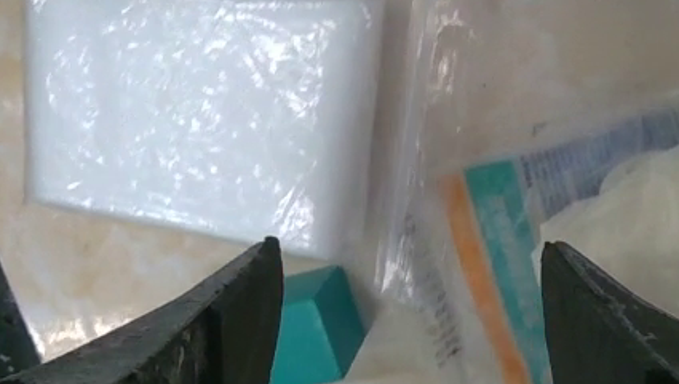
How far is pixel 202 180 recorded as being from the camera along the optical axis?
0.188 m

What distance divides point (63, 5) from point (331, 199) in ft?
0.286

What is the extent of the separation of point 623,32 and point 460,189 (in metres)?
0.060

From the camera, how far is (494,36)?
17.6 centimetres

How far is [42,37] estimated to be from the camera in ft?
0.635

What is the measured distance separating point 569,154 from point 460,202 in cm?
3.2

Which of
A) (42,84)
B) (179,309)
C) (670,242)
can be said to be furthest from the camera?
(42,84)

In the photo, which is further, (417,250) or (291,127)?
(417,250)

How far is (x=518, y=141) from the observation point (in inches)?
7.17

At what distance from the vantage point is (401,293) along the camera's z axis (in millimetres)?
204

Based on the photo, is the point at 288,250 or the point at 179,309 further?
the point at 288,250

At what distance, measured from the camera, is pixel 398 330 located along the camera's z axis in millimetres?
207

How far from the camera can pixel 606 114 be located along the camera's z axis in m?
0.173

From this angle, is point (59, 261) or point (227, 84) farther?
point (59, 261)

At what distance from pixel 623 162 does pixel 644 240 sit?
2.2 centimetres

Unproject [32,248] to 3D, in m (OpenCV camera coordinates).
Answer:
(-0.096, 0.018, 0.234)

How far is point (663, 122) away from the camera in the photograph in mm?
170

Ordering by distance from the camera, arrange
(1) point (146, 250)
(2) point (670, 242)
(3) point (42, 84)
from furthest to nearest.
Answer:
(1) point (146, 250), (3) point (42, 84), (2) point (670, 242)

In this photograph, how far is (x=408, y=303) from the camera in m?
0.204

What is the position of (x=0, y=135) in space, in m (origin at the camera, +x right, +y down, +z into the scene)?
(-0.103, -0.018, 0.225)

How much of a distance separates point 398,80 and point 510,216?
4.8 cm

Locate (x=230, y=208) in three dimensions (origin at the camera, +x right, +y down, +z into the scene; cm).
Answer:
(-2.8, 0.4, 18.7)
